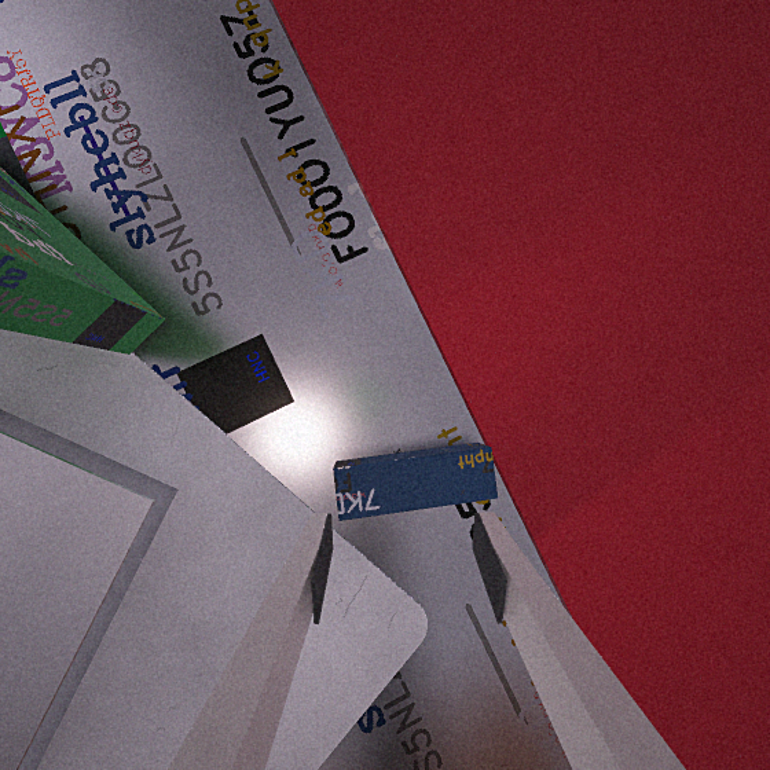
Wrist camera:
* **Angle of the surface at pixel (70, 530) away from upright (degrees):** 90
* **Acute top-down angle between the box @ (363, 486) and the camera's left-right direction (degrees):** 7
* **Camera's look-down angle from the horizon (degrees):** 86
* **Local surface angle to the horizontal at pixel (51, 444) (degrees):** 89
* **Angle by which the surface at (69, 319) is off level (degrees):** 90
